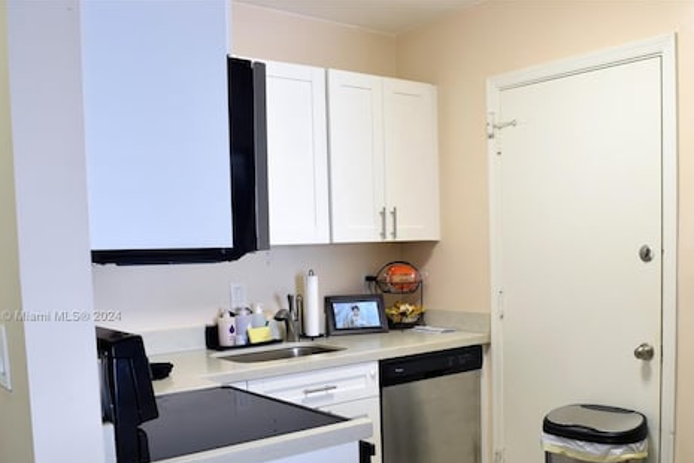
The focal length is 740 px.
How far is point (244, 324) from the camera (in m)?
3.441
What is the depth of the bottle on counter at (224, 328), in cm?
338.3
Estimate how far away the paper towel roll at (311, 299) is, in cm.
362.9
